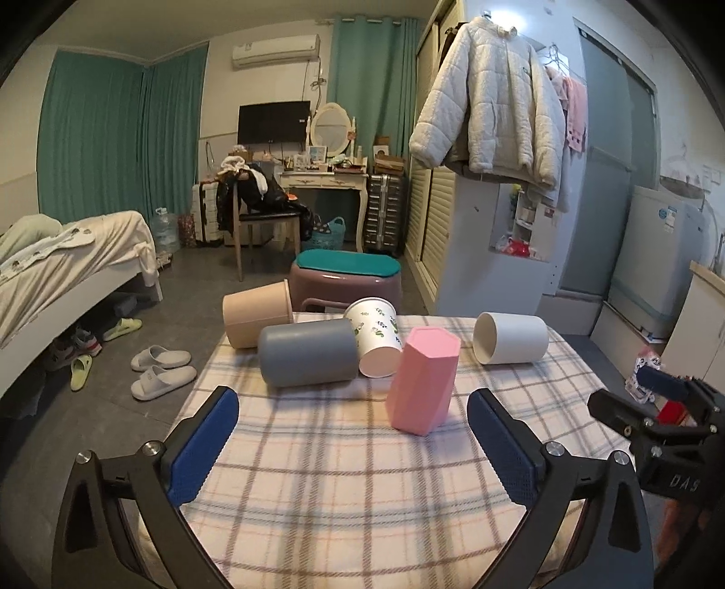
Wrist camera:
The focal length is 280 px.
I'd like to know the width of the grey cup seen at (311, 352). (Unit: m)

0.068 m

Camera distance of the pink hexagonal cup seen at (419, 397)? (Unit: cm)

23.7 cm

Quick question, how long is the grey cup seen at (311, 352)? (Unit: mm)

103 mm

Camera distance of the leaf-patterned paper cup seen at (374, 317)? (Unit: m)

0.335 m

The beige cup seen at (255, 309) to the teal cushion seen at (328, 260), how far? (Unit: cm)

52.0 cm

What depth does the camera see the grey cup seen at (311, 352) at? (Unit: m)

0.281 m

